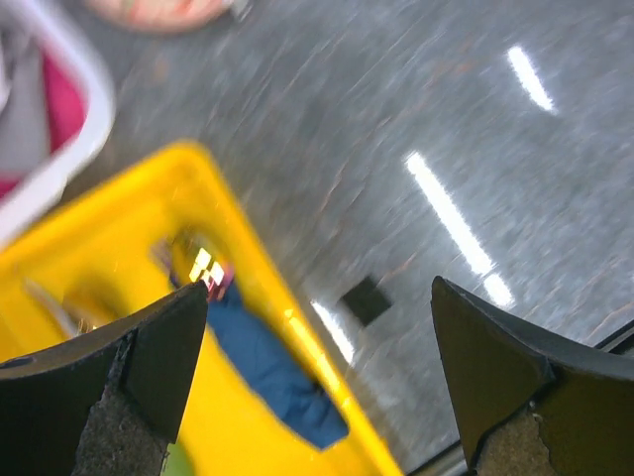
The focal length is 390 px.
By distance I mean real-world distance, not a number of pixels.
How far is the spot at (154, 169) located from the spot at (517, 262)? 32 cm.
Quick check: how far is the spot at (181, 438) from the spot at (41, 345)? 15 cm.
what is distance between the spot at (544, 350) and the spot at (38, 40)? 34 cm.
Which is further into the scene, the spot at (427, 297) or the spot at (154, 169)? The spot at (427, 297).
